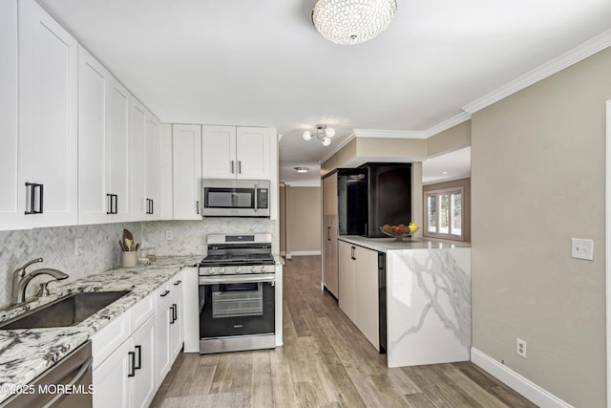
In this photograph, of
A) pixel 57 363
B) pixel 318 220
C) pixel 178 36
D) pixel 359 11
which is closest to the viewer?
pixel 57 363

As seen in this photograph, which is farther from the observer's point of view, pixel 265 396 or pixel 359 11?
pixel 265 396

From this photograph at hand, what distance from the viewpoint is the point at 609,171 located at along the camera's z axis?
172 centimetres

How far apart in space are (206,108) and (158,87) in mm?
523

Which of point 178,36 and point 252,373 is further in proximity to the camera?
point 252,373

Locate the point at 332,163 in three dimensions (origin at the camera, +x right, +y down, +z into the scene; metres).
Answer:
(0.43, -0.63, 4.85)

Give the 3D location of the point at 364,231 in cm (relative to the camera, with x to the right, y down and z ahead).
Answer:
(85, 40, 448)

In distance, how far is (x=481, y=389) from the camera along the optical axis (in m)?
2.40

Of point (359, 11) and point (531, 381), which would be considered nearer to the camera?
point (359, 11)

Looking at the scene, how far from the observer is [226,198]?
11.0 ft

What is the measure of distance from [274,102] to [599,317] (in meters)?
2.67

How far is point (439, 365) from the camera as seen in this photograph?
280 cm

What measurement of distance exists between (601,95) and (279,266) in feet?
8.88

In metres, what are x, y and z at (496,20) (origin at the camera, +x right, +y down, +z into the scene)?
(0.97, -0.93, 1.56)

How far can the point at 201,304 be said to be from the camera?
294 centimetres

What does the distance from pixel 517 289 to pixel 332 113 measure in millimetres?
2146

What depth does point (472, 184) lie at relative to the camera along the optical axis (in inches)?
113

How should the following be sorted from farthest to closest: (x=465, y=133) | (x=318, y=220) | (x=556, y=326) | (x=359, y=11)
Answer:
(x=318, y=220)
(x=465, y=133)
(x=556, y=326)
(x=359, y=11)

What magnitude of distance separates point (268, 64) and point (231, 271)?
6.30ft

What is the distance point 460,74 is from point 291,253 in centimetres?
826

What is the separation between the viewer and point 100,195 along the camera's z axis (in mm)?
1926

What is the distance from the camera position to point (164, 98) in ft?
8.65

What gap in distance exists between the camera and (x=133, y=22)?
157 cm
